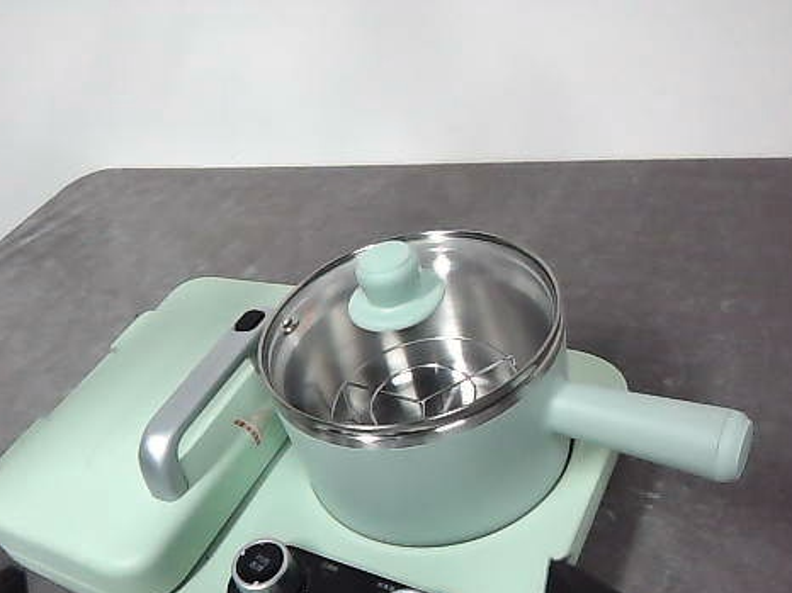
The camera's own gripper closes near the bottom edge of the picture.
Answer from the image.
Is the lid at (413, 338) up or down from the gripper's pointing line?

down

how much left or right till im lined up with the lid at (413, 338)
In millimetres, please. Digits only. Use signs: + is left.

-67

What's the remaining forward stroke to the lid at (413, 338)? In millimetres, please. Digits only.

280

